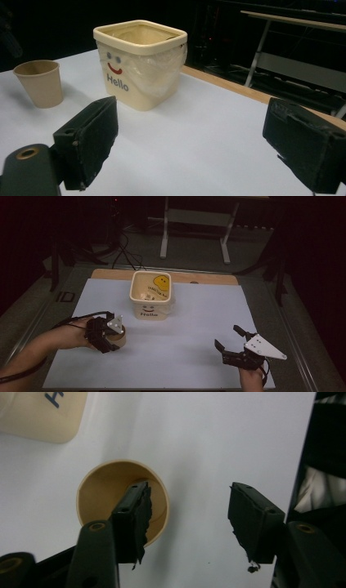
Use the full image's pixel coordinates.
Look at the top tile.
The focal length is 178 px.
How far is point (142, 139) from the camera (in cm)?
32.4
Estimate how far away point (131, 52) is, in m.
0.311
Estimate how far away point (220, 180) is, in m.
0.267
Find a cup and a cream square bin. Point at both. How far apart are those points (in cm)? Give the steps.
Cup: at (38, 83), depth ~ 33.4 cm
Cream square bin: at (139, 64), depth ~ 32.4 cm
Offset in the image plane ~ 19.6 cm
Depth offset = 33.4 - 32.4 = 1.0 cm
Total distance = sqrt(offset in the image plane**2 + depth offset**2) = sqrt(19.6**2 + 1.0**2) = 19.6 cm
